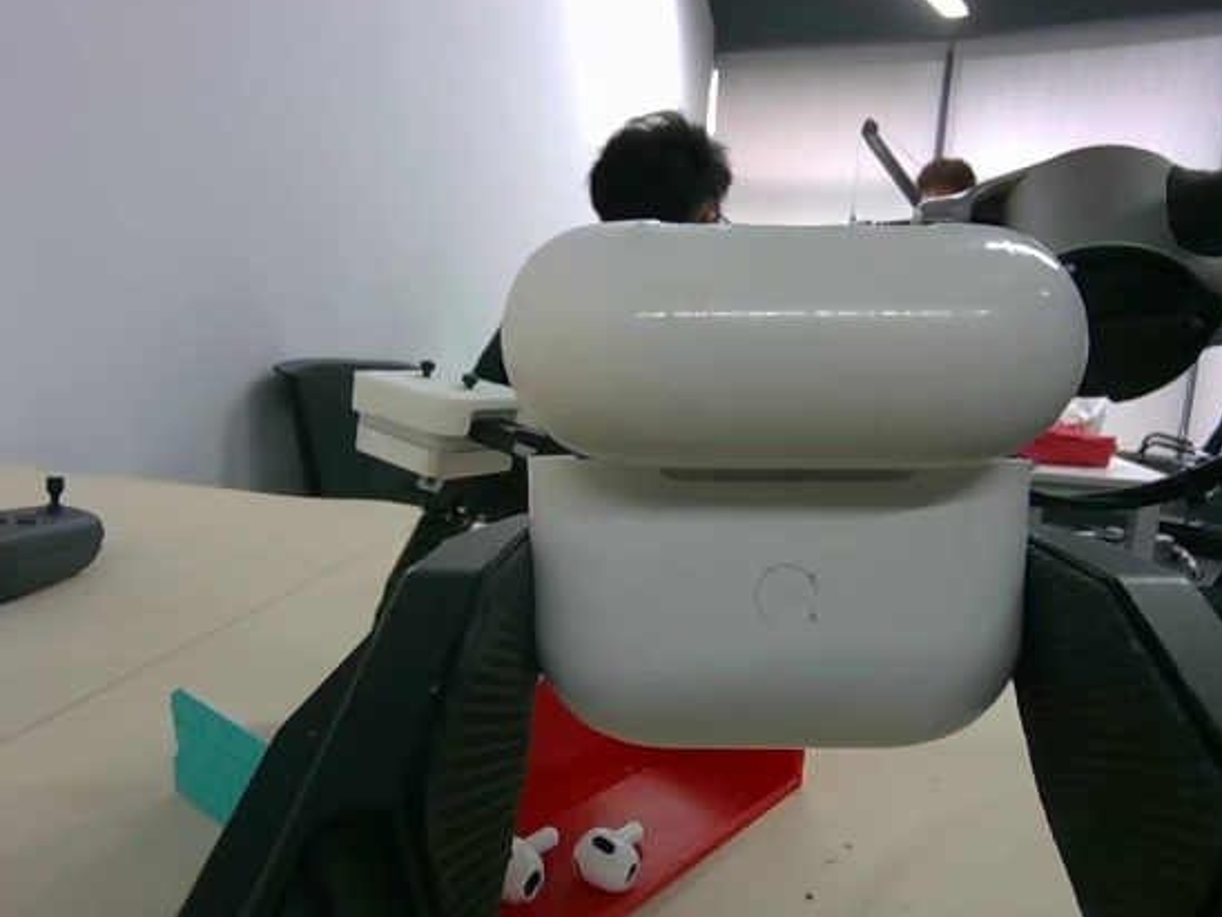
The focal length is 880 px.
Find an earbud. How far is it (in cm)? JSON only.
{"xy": [607, 857], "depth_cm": 24.7}
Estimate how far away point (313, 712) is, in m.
0.066
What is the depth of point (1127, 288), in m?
0.308
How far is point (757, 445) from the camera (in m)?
0.077
